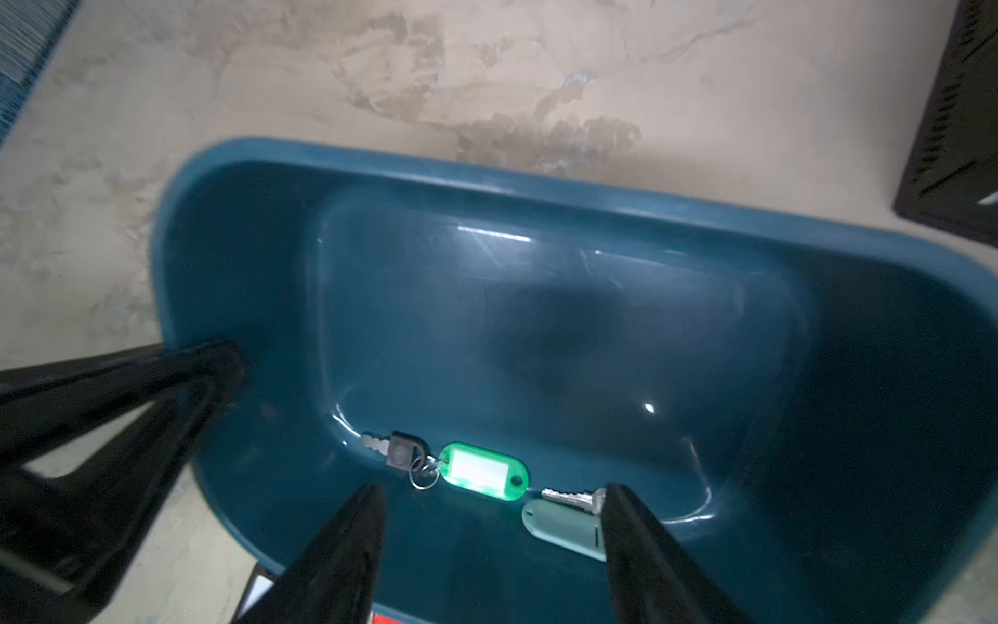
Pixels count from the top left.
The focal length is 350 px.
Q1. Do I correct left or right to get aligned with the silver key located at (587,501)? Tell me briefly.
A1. Pretty sure it's right.

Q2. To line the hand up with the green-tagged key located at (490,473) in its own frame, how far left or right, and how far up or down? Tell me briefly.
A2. It's 0.2 centimeters to the left and 6.4 centimeters down.

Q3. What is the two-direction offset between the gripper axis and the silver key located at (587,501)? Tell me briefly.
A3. Shift 4.7 centimeters to the right and 7.3 centimeters down.

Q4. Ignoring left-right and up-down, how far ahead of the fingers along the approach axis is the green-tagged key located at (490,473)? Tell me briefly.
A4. 6.4 centimeters ahead.

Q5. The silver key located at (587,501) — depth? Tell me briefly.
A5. Depth: 17.7 centimeters.

